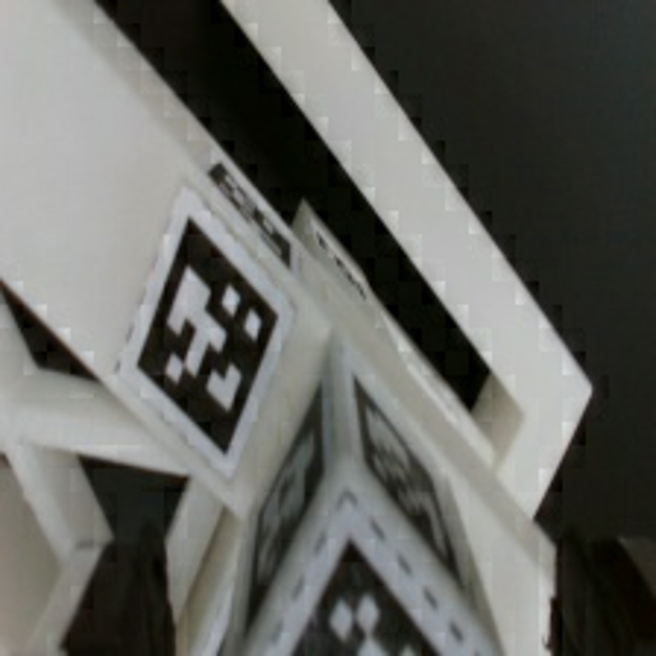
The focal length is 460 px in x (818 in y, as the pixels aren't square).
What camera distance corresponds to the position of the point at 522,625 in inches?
4.38

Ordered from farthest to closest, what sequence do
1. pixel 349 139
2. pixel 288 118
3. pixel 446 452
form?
pixel 288 118, pixel 349 139, pixel 446 452

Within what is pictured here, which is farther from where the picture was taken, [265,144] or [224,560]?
[265,144]

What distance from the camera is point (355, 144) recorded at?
15.7 centimetres

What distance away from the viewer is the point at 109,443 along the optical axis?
10.0cm

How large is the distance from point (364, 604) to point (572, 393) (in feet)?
0.479

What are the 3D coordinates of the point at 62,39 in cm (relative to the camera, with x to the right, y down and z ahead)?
(-4.7, -2.8, 8.0)

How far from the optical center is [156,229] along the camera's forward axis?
8.7 cm

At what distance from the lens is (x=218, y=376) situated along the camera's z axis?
0.092 meters

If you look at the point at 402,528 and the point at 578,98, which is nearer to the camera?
the point at 402,528

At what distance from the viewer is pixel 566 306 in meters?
0.206

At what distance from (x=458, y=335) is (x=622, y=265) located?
7.5cm

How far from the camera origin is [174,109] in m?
0.097

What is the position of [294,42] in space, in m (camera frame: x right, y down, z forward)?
(-0.012, -0.051, 0.150)

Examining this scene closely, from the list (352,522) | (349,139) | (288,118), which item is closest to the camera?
(352,522)

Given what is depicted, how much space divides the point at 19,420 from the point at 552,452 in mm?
176

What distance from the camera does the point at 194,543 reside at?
4.24 inches

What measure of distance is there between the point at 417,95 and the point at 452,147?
1.9 centimetres

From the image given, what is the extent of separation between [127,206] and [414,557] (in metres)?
0.062

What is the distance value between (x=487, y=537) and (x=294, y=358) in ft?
0.166

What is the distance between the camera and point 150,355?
0.090m

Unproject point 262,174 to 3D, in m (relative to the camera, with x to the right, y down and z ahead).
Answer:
(-0.028, -0.033, 0.182)
